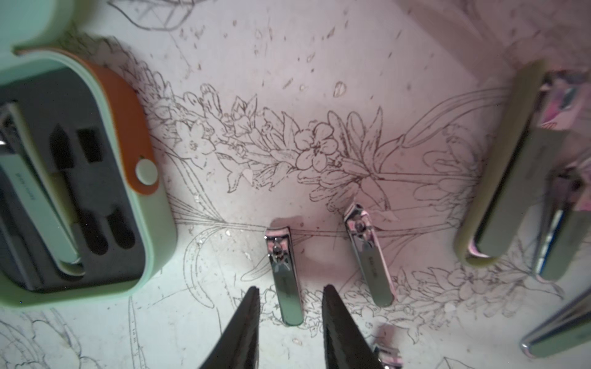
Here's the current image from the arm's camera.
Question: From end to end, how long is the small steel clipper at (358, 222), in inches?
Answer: 2.2 in

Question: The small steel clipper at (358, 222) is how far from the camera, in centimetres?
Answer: 9.5 cm

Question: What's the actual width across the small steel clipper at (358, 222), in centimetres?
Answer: 1.1 cm

